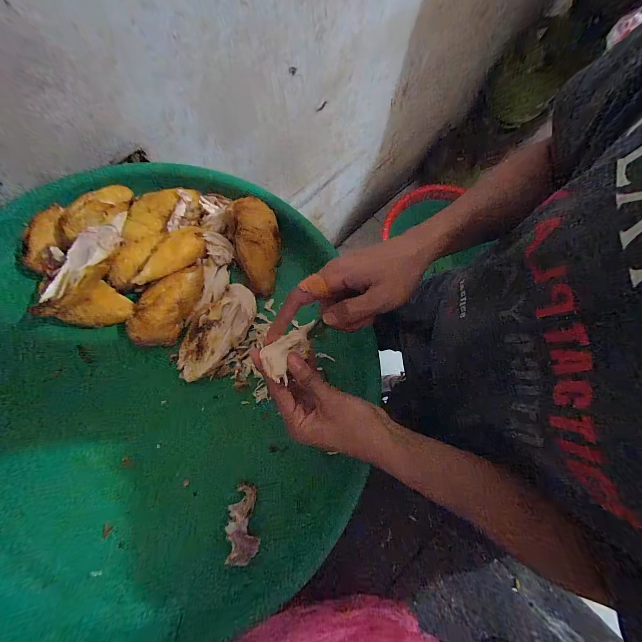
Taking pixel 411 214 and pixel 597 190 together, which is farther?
pixel 411 214

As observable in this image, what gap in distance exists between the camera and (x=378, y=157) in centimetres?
105.6

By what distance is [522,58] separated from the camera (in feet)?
3.761

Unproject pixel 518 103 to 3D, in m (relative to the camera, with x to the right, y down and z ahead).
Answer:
(0.892, -0.980, 1.284)

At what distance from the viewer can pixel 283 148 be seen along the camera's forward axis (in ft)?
2.223

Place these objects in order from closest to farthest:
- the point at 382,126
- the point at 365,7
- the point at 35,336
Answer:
the point at 35,336, the point at 365,7, the point at 382,126

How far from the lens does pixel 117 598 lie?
1.030ft

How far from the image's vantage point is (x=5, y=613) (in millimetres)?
307

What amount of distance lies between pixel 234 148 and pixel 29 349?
0.487 metres

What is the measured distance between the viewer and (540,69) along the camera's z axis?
3.937ft

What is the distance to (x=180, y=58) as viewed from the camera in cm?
39.8

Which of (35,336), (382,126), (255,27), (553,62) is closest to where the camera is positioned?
(35,336)

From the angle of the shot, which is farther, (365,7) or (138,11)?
(365,7)

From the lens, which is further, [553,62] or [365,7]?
[553,62]

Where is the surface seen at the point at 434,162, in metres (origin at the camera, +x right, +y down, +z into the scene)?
(0.537, -0.755, 1.353)

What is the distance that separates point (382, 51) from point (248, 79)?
0.422m

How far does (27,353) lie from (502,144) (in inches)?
73.45

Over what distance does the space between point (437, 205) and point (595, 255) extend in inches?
47.66

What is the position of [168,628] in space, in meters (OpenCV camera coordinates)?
(-0.159, 0.320, 0.297)

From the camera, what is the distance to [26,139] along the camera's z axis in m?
0.340

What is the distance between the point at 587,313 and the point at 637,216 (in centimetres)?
6.3

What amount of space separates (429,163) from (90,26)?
4.445 feet

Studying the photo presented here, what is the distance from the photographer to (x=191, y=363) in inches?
14.64
